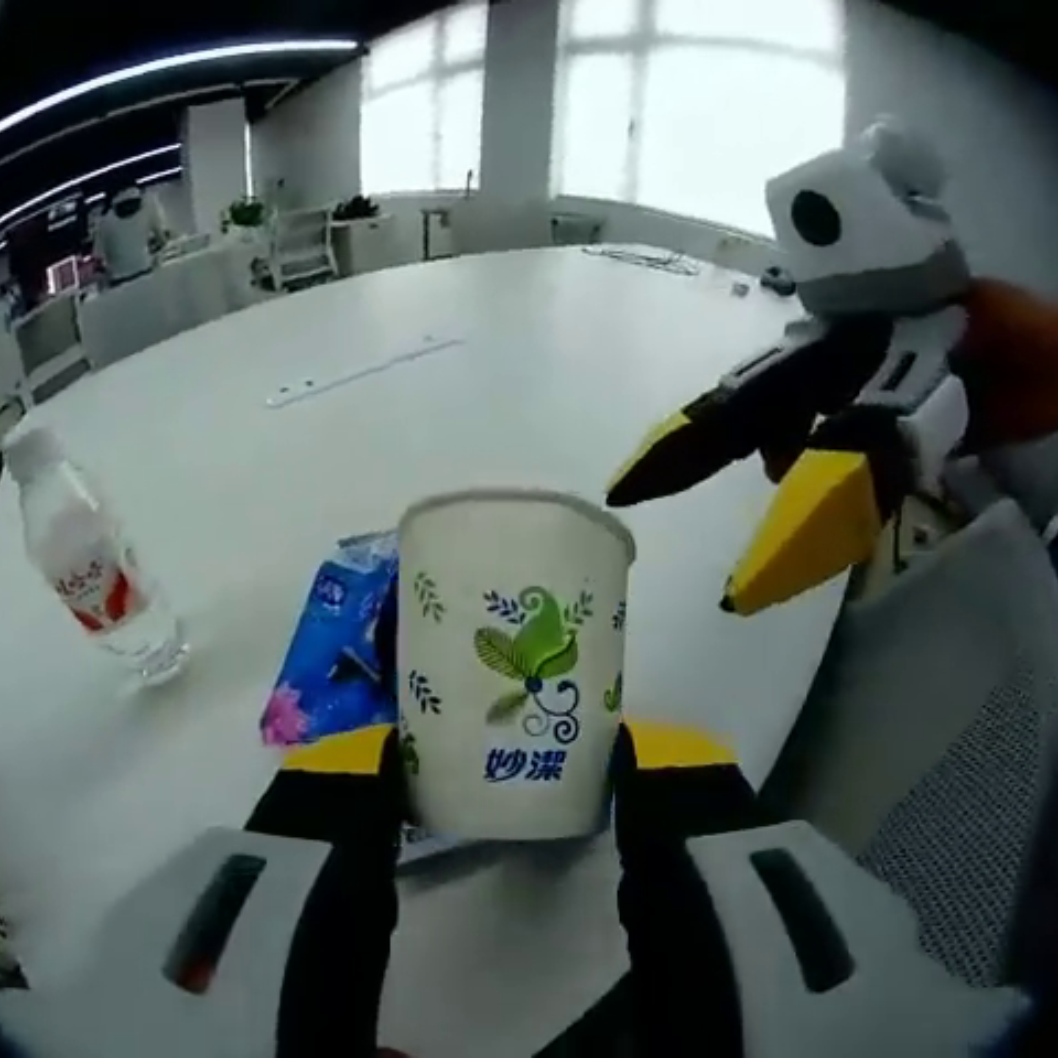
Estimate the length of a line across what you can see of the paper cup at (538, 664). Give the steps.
Physical size ≈ 5.3 cm
Endpoints: (397, 662), (620, 666)
Apparent size = √((620 − 397)² + (666 − 662)²) = 223 px
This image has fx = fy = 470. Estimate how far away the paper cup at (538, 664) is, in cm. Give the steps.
Depth = focal length × physical size ÷ apparent size = 470 × 5.3 ÷ 223 = 11.2 cm
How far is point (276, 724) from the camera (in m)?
0.186
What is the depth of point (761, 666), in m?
0.253
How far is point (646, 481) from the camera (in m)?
0.186
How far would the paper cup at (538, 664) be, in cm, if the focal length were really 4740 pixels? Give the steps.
Depth = focal length × physical size ÷ apparent size = 4740 × 5.3 ÷ 223 = 112.7 cm
